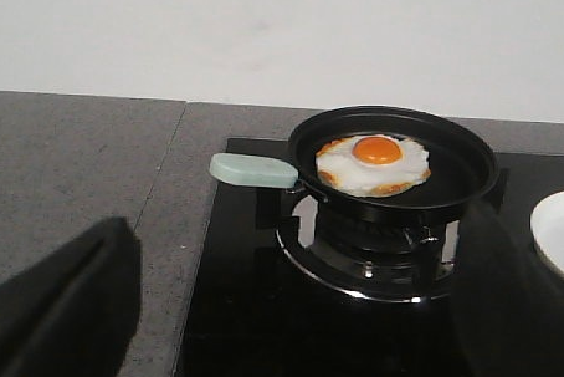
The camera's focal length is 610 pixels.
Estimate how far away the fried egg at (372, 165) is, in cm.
50.4
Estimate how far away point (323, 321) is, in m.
0.431
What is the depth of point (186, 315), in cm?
42.9
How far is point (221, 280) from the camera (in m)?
0.465
